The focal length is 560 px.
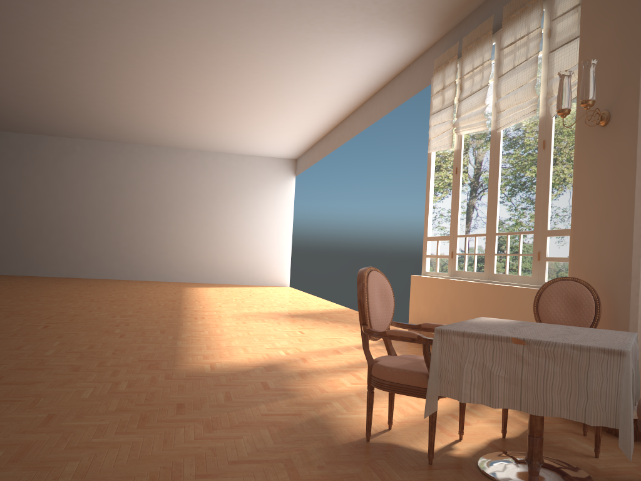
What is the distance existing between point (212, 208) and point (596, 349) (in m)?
15.4

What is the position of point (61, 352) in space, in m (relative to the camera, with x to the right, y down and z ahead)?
(-2.29, 0.93, 4.91)

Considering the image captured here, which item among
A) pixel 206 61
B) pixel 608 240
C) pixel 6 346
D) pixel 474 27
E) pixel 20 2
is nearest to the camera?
pixel 608 240

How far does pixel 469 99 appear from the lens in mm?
6280

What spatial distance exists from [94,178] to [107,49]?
8199mm

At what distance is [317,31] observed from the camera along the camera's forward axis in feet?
24.5

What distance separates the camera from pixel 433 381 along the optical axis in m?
2.50

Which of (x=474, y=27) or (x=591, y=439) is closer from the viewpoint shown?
(x=591, y=439)

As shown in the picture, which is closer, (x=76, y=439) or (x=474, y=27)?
(x=76, y=439)

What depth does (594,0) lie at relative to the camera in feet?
12.2

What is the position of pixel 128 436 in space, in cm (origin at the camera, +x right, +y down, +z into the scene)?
(-98, 97, 283)

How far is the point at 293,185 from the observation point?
17417mm

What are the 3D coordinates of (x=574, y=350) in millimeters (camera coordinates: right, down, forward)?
(1012, 411, 2212)

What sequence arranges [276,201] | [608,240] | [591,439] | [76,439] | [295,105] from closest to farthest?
[76,439] → [591,439] → [608,240] → [295,105] → [276,201]

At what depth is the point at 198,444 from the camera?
9.12 feet

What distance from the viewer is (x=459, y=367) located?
8.05ft

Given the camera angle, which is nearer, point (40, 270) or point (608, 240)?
point (608, 240)

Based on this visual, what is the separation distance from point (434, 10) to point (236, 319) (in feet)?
16.1

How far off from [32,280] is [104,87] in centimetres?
583

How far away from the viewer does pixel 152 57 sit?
29.1ft

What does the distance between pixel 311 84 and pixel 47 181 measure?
31.9 feet

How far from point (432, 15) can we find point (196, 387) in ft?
17.4

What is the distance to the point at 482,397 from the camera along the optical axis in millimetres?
2395
